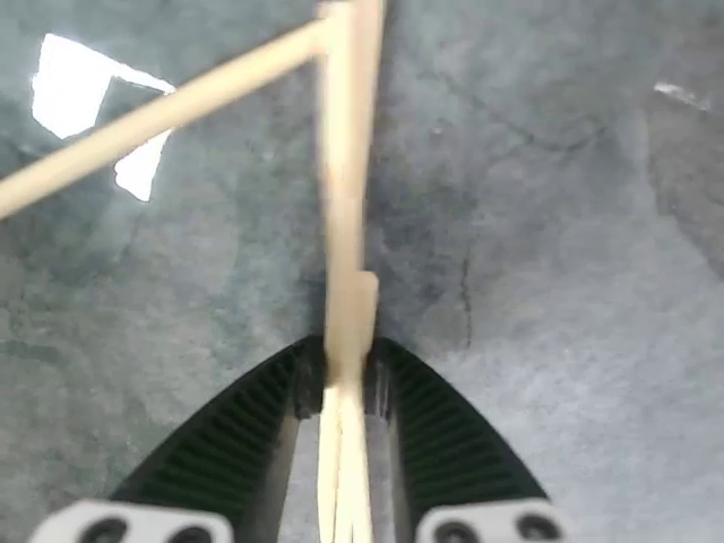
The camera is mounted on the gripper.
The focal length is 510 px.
> Compare the spot at x=691, y=310 with the spot at x=48, y=66: which one is closer to the camera?
The nearer one is the spot at x=48, y=66.
> Estimate how far from the lens the held chopsticks at x=345, y=225 is. Report lengths in cm.
Approximately 9.9 cm.
> Where along the depth axis is the spot at x=436, y=327, counting from the camera, in cm?
Estimated at 11.4 cm.
> What is the distance between the camera and the spot at x=703, y=45, in cm?
Depth: 8.4 cm.
> Let me know the depth of the spot at x=658, y=183. Report lengths in cm.
It's about 9.7 cm away.
> How far back from the lens is the spot at x=514, y=258, in cm?
That's 10.5 cm.
> Let me know the depth of the spot at x=549, y=214. Report lengths in cm.
10.0 cm or so.
